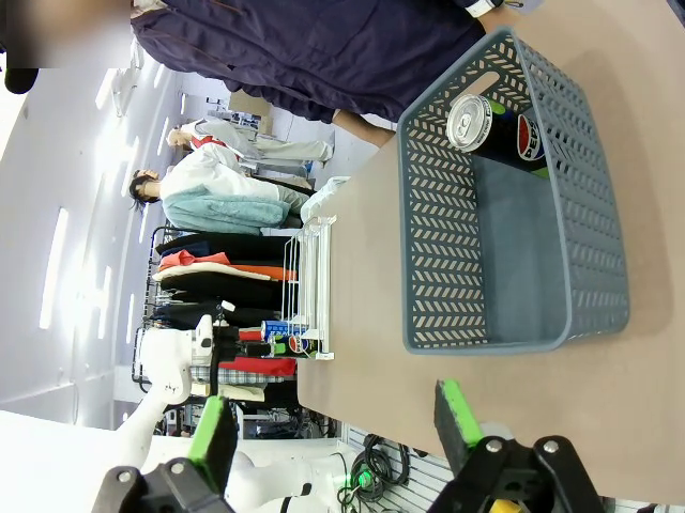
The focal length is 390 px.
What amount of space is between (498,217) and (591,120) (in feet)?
0.624

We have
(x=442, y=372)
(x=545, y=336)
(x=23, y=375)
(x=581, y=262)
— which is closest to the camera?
(x=581, y=262)

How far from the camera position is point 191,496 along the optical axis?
0.077 m

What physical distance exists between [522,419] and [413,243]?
29.3 centimetres

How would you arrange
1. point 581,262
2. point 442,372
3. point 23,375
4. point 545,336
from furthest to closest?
point 23,375
point 442,372
point 545,336
point 581,262

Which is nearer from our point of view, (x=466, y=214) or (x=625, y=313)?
(x=625, y=313)

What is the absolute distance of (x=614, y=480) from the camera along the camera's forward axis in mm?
293

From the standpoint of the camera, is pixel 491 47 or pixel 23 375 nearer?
pixel 491 47

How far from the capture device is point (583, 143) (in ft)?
1.099

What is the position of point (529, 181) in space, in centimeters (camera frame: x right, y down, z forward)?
(25.2, -11.5, 46.2)

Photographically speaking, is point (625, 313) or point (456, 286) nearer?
point (625, 313)

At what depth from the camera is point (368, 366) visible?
33.37 inches

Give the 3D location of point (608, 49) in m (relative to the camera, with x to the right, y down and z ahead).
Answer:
(0.331, -0.267, 0.337)

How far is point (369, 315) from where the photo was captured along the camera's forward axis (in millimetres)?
852

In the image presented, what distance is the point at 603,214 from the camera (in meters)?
0.324

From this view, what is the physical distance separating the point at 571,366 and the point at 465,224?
0.235 m

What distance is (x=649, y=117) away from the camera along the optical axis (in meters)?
0.293

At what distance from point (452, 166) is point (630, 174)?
25.8 cm

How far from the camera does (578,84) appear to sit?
1.259ft

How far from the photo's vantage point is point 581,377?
1.256ft

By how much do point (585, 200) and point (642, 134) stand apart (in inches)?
4.80

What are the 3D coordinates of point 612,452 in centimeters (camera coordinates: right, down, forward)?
(29.4, 19.6, 30.8)

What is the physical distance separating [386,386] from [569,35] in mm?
708
